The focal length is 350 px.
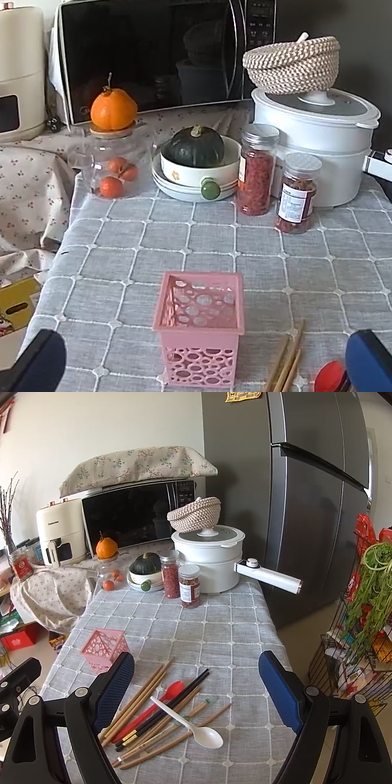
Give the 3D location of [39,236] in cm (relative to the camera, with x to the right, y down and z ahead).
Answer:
(-35.0, 8.3, 72.8)

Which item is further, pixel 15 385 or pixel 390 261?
pixel 390 261

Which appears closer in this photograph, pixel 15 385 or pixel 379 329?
pixel 15 385

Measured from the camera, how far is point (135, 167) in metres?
0.684

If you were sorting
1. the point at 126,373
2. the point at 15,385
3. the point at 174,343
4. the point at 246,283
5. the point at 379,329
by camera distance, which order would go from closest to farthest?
1. the point at 15,385
2. the point at 174,343
3. the point at 126,373
4. the point at 379,329
5. the point at 246,283

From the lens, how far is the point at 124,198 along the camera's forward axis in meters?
0.634

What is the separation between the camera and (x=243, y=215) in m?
0.591

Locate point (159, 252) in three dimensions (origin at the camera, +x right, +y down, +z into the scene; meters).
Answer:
(-0.053, 0.081, 0.507)

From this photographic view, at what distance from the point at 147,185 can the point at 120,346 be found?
35.7 centimetres

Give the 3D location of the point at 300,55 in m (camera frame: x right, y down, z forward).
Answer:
(0.161, -0.226, 0.510)

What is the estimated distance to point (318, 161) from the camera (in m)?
0.508

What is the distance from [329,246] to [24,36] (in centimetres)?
67.9

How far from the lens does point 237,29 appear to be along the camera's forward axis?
66.6 centimetres

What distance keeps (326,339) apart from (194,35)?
58.5 cm

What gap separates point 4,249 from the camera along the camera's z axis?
675mm

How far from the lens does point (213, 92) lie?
2.432 ft

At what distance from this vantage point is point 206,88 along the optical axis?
0.732m

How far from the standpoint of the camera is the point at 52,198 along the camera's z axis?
68.0cm

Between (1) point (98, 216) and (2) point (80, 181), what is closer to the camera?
(1) point (98, 216)

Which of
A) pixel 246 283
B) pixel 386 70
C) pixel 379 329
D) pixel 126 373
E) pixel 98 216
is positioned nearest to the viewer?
pixel 126 373

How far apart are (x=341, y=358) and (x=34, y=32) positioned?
767 millimetres

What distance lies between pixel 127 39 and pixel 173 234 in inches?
14.67

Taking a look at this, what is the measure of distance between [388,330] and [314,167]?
0.828 ft
